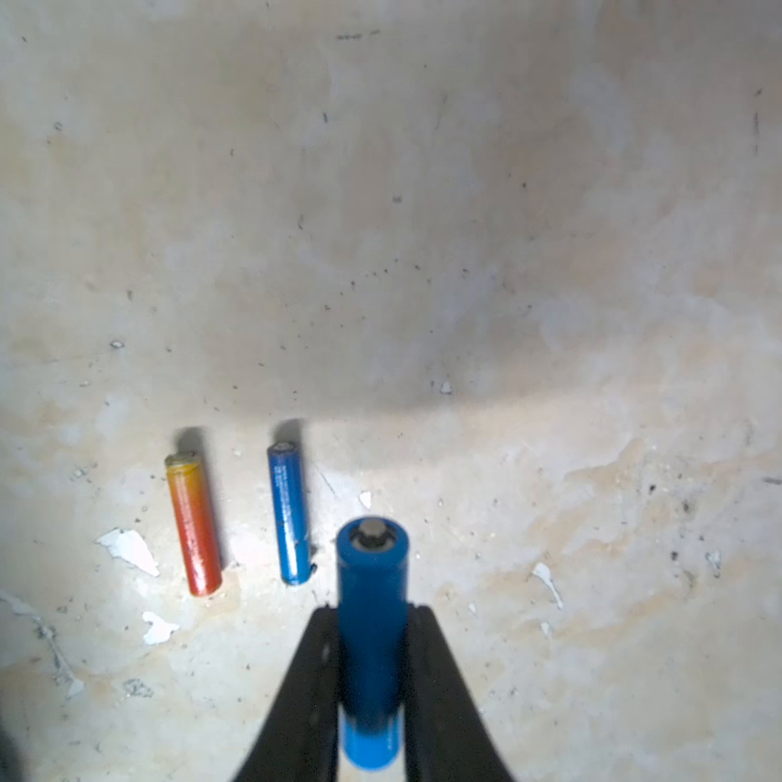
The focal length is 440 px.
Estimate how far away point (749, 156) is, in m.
0.135
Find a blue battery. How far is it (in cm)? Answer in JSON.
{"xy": [281, 454], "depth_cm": 13.1}
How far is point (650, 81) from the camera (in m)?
0.129
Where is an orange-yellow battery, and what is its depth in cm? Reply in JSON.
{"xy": [186, 474], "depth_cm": 12.9}
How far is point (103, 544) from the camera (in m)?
0.140
